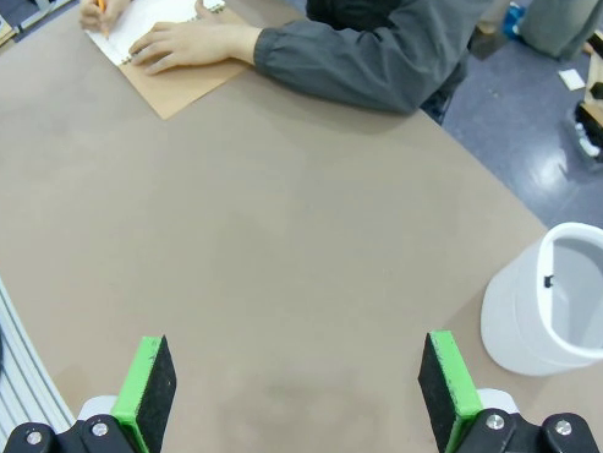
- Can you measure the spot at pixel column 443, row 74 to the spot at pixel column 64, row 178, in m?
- About 0.523m.
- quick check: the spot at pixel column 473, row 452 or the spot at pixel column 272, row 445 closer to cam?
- The spot at pixel column 473, row 452.
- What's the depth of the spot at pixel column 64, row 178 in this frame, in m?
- About 0.545m.
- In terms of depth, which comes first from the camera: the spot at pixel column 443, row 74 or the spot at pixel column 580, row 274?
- The spot at pixel column 580, row 274.
